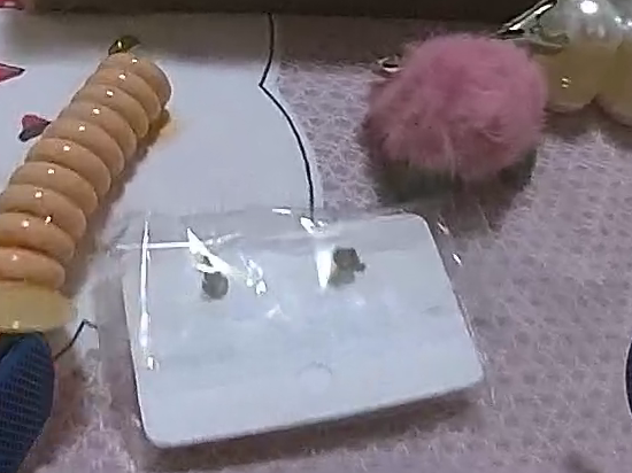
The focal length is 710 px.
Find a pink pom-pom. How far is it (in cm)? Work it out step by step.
Location: (461, 108)
Endpoints: (376, 90), (542, 123)
Apparent size = sqrt((542 - 376)^2 + (123 - 90)^2) = 169 px
Physical size ≈ 3.6 cm
Distance from the camera = focal length * physical size / apparent size = 710 * 3.6 / 169 = 15.1 cm
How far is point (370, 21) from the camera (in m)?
0.19
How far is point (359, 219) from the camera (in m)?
0.15
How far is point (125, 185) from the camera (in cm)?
14.6
